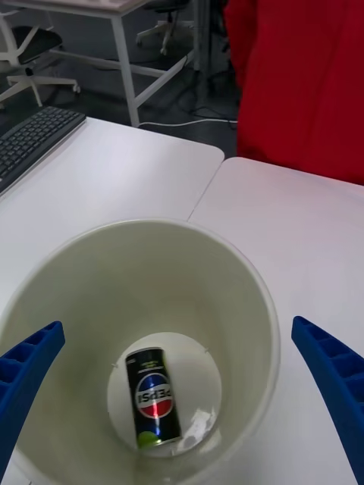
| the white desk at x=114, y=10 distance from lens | 173 cm. |
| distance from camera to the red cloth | 53 cm. |
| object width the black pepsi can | 5 cm. |
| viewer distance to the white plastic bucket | 32 cm. |
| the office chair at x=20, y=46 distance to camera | 221 cm. |
